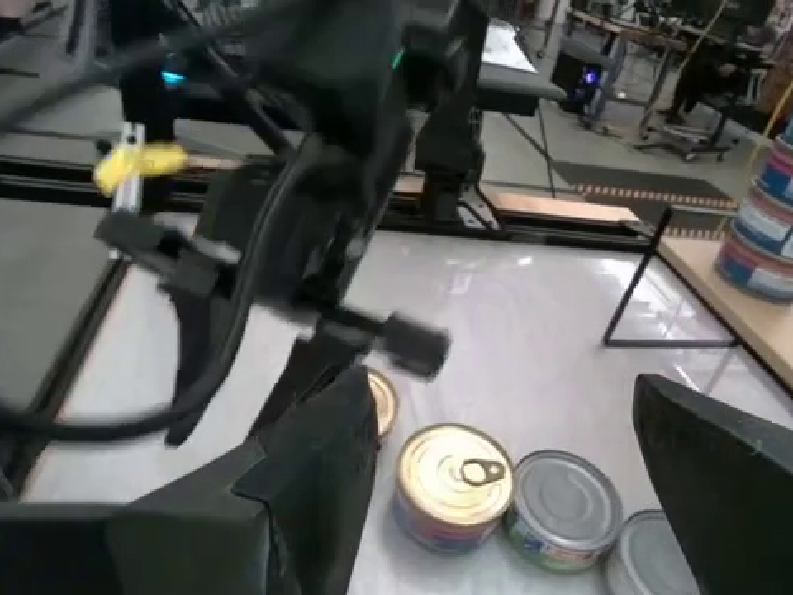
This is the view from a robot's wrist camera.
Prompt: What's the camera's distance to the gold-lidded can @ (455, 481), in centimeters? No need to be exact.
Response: 37 cm or so.

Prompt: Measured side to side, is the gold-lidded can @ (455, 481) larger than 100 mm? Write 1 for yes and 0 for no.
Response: 0

